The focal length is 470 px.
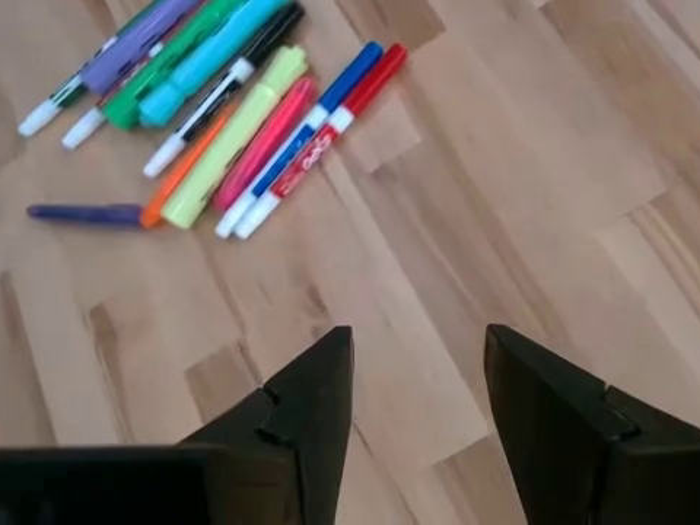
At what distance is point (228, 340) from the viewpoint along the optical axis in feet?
0.874

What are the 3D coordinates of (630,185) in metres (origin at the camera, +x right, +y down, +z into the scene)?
(0.136, -0.037, 0.221)

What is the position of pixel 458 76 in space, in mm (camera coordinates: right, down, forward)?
(60, -102, 257)

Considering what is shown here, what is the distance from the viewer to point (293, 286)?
0.261 meters

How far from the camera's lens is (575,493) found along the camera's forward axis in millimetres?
65

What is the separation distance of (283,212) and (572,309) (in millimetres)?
161

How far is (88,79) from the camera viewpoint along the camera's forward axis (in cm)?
31.4

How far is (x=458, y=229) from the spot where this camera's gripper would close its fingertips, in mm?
143

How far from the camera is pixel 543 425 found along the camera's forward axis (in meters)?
0.074

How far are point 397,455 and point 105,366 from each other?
17.9 centimetres

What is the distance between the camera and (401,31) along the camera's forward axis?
0.894 ft

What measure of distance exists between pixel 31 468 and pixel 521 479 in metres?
0.077

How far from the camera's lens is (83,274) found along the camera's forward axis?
30.3 centimetres

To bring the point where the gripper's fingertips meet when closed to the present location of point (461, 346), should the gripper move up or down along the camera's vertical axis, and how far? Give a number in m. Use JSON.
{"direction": "down", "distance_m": 0.022}

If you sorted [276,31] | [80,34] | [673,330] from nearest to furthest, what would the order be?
1. [673,330]
2. [276,31]
3. [80,34]

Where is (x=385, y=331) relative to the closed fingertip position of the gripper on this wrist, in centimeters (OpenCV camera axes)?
(0.2, 1.7, 13.4)

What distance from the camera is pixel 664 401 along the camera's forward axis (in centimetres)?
20.0

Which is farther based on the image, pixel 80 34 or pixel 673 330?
pixel 80 34

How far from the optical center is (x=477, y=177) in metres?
0.243

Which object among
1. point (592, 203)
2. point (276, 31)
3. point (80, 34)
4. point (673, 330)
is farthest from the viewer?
point (80, 34)

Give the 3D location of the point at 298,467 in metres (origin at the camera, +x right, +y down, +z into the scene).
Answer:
(-0.007, 0.026, 0.061)

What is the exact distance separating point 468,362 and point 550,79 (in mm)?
153

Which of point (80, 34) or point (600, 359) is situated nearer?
point (600, 359)

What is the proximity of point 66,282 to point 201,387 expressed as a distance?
0.119 metres

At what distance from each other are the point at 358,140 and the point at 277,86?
0.186ft

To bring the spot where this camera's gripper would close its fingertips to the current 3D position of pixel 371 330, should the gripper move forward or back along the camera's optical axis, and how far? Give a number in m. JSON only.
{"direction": "forward", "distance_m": 0.136}
